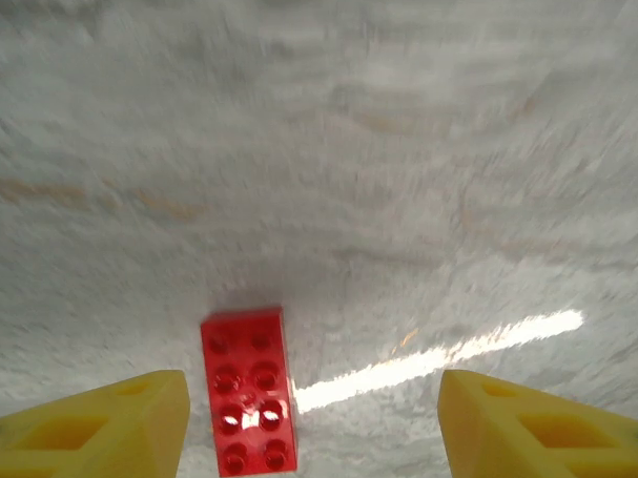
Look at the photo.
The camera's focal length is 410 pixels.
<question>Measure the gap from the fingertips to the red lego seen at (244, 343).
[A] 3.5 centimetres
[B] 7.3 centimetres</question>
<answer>[B]</answer>
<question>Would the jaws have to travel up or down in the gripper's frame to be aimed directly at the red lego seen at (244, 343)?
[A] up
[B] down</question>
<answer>[B]</answer>
